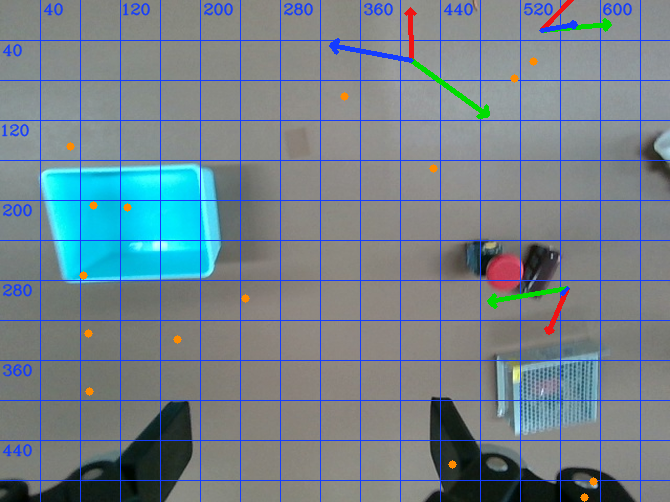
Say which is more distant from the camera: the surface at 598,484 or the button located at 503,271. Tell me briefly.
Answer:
The button located at 503,271 is the farther one.
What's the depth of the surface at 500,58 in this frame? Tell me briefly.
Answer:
It's about 16.8 in away.
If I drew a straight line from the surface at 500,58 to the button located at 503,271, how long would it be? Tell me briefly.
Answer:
It's about 8.9 in.
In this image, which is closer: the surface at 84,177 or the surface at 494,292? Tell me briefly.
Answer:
Going with the surface at 84,177.
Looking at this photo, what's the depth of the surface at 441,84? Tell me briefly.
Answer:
The depth is 16.9 in.
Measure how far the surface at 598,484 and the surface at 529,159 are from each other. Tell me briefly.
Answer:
Somewhere around 16.9 in.
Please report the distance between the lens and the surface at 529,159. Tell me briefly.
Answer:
Somewhere near 18.0 in.
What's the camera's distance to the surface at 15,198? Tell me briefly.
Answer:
The camera is 17.0 in from the surface at 15,198.
